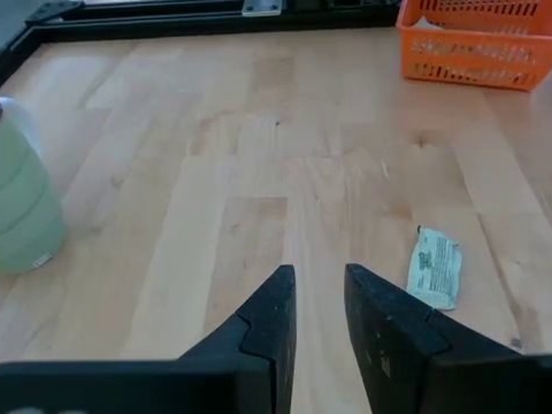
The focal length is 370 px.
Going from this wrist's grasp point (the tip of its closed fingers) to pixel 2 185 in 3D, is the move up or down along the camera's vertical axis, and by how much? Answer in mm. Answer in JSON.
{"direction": "up", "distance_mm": 32}

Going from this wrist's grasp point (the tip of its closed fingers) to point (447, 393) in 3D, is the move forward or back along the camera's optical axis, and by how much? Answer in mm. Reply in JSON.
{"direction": "back", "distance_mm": 57}

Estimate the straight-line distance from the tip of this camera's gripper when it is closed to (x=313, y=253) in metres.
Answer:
0.149

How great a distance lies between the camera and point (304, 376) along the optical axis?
20.5cm

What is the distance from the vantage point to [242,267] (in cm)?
25.4

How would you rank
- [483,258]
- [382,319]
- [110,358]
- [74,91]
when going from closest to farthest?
[382,319] < [110,358] < [483,258] < [74,91]

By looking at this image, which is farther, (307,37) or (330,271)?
(307,37)

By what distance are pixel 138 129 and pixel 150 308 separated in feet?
0.649

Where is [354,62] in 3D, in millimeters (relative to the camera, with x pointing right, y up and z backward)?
(88, 161, -414)

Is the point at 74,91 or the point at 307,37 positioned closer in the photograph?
the point at 74,91

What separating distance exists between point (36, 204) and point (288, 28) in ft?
1.202

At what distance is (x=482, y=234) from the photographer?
25.5cm

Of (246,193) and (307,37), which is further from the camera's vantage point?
(307,37)

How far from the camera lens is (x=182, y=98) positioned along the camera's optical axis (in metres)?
0.396

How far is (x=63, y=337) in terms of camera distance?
232 mm

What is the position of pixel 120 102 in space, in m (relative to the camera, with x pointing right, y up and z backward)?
(-0.167, 0.111, -0.401)

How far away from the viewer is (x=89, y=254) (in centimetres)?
27.3

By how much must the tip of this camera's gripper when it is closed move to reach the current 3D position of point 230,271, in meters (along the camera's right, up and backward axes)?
(-0.043, -0.024, -0.144)

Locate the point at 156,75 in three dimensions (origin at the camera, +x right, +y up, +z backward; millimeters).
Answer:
(-137, 151, -430)

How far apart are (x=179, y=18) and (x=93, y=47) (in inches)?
4.71

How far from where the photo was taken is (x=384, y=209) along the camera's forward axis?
276 mm

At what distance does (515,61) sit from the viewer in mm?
333

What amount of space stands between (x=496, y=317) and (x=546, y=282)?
0.045 m

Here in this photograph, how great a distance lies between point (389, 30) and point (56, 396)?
0.506 meters

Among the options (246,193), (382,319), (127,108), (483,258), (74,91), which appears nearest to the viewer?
(382,319)

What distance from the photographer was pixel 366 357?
0.086 metres

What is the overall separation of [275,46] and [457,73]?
8.27 inches
